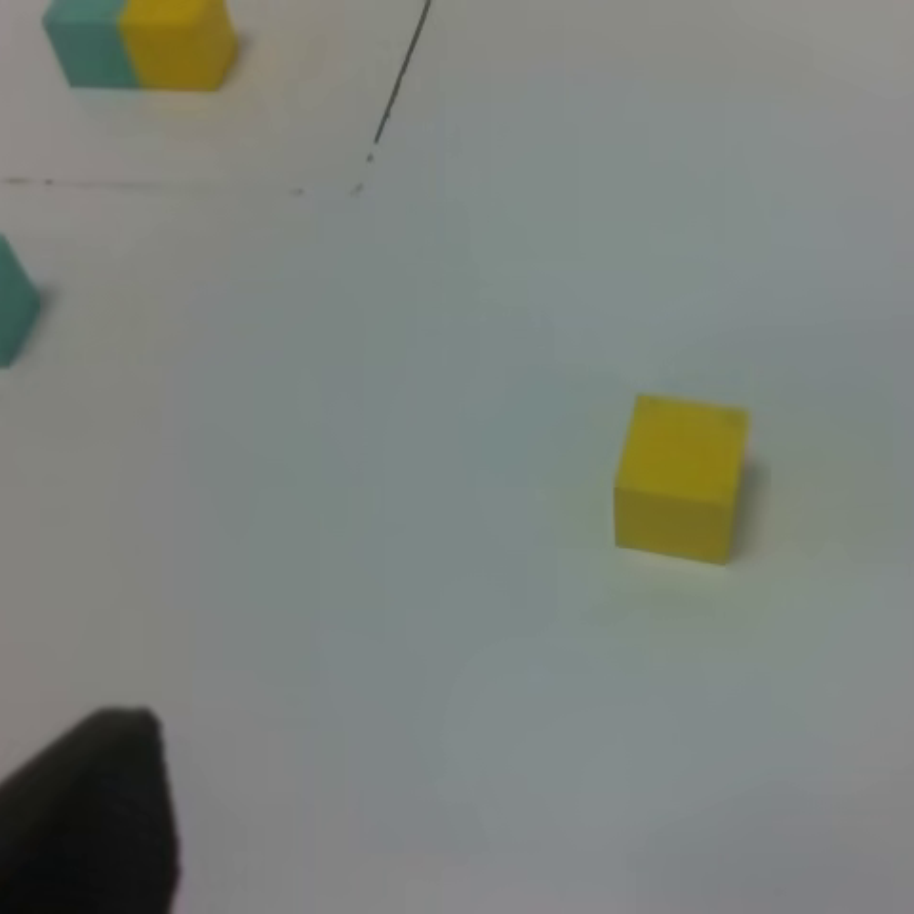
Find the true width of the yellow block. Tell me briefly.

It measures about 4.0 cm.

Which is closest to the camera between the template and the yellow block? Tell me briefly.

The yellow block, I think.

